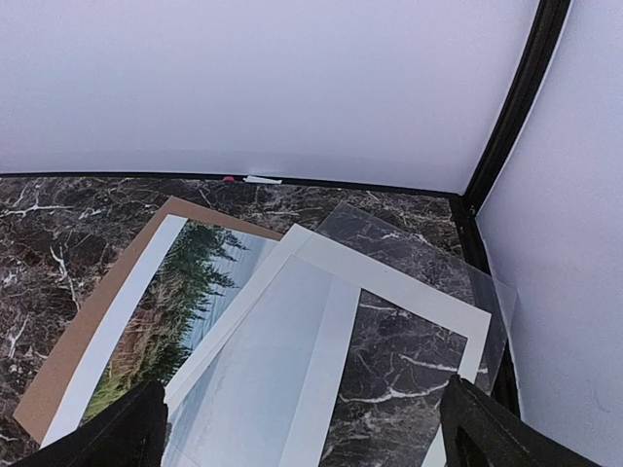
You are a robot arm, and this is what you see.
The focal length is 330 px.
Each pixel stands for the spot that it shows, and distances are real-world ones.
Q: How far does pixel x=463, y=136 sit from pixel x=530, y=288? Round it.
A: 25 cm
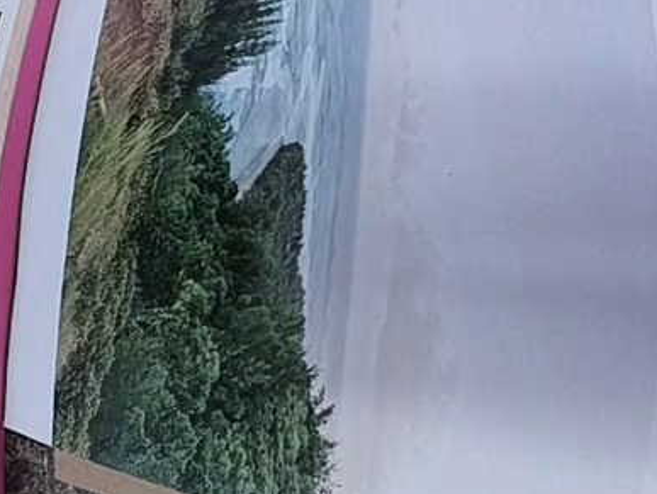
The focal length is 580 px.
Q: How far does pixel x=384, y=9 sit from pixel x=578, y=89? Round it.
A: 7 cm
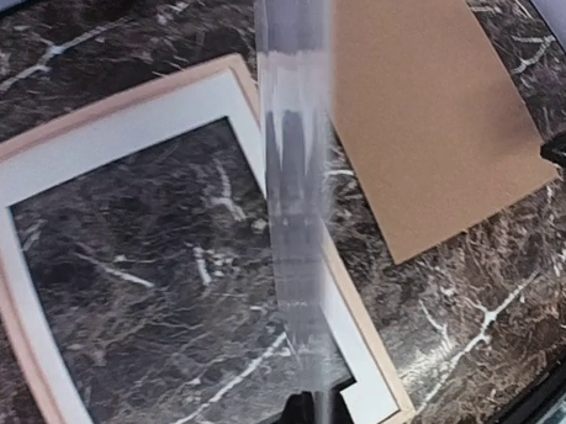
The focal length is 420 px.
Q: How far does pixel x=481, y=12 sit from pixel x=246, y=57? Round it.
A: 39 cm
